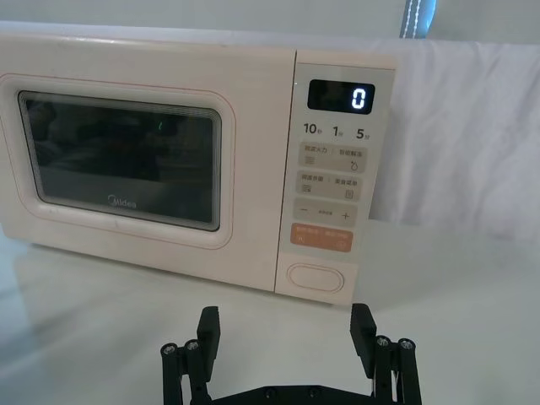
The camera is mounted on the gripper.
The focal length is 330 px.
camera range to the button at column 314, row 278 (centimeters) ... 33.2
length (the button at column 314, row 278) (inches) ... 2.2
